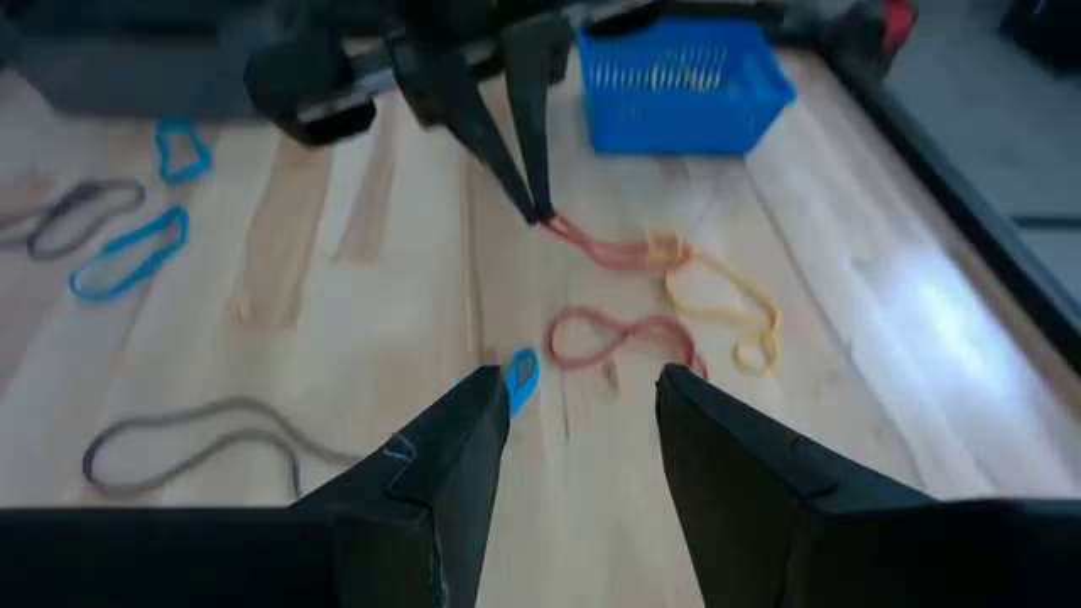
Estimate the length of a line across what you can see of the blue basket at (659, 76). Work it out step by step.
Physical span ≈ 15.1 cm
Edges: (584, 85), (792, 88)
Span in pixels = sqrt((792 - 584)^2 + (88 - 85)^2) = 208 px
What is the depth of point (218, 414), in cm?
26.9
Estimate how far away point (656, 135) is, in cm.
41.0
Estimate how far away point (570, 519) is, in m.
0.250
